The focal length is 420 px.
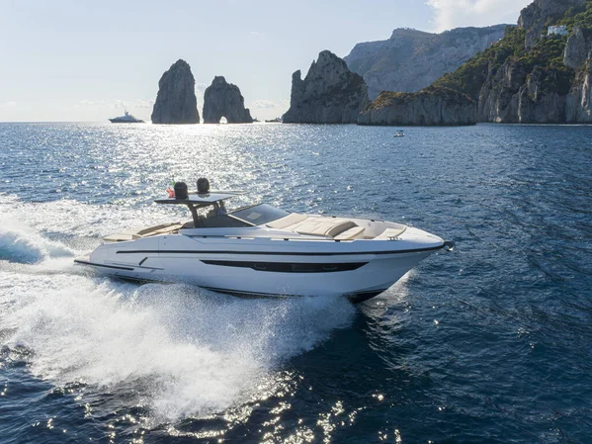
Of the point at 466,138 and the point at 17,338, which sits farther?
the point at 466,138

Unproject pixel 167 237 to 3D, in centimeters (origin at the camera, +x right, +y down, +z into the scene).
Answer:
(-390, 48, 1264)

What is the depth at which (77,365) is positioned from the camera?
9.20 metres

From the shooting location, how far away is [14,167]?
47025mm

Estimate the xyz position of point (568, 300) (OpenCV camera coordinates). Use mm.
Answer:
(7974, 2283, 12173)

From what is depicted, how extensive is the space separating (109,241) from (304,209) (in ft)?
42.7

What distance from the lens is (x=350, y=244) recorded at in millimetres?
11150

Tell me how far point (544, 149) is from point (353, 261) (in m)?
54.1

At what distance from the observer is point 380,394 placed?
8.40 metres

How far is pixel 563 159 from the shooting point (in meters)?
43.7

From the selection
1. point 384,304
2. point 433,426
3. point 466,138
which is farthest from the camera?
point 466,138

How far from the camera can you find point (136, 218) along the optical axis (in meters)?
23.2

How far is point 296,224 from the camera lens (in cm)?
1288

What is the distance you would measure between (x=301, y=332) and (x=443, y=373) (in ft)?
11.1

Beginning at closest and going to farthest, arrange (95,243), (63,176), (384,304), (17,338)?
(17,338) < (384,304) < (95,243) < (63,176)

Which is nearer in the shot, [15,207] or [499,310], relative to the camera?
[499,310]

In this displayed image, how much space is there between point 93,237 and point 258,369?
514 inches

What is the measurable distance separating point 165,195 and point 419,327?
24124 mm

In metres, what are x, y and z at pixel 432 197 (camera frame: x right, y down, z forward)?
(8.97, -1.62, 27.37)

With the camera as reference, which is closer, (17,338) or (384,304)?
(17,338)

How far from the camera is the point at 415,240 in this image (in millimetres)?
11277

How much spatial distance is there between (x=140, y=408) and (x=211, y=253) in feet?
16.4

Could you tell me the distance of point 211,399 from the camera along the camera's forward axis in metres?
7.98
